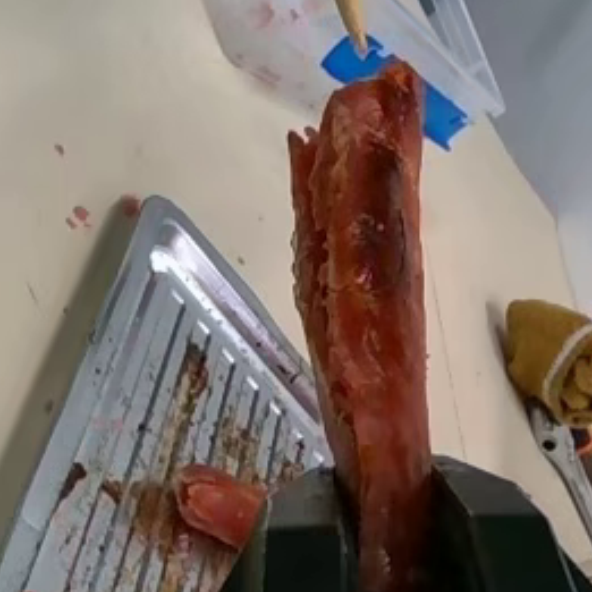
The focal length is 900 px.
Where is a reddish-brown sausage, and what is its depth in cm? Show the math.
Position in the image: (377, 291)
Endpoints: (319, 382), (426, 380)
Apparent span = sqrt((426 - 319)^2 + (382 - 380)^2) = 107 px
Actual span: about 1.1 cm
Distance from the camera = focal length * actual span / apparent span = 900 * 1.1 / 107 = 9.3 cm
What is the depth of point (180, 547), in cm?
21.8
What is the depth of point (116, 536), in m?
0.201
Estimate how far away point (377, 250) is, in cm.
9.3
